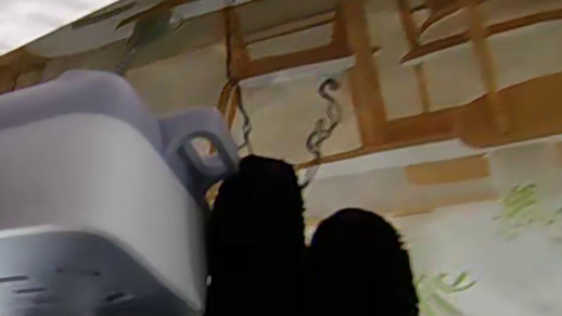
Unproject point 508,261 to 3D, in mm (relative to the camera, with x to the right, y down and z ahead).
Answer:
(172, 84, 532)

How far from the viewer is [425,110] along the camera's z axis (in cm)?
61.6

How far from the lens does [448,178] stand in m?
0.58

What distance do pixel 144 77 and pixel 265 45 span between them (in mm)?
154

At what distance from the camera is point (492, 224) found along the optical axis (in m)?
0.55

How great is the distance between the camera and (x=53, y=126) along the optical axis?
0.321ft

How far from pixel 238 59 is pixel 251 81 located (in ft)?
0.13

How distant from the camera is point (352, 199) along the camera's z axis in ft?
1.95

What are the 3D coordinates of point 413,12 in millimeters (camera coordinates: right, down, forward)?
(122, -140, 678)

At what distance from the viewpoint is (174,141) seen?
0.12 metres

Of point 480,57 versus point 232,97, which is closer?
point 480,57

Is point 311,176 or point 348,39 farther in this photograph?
point 348,39

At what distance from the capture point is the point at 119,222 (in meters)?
0.09

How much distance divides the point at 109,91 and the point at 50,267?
0.03m

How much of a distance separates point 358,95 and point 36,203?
0.57m

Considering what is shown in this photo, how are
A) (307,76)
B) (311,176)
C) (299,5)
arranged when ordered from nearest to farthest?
(311,176) < (307,76) < (299,5)

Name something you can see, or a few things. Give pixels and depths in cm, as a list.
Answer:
- white power strip (28,205): 9.0 cm

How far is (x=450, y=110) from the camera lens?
1.996 feet
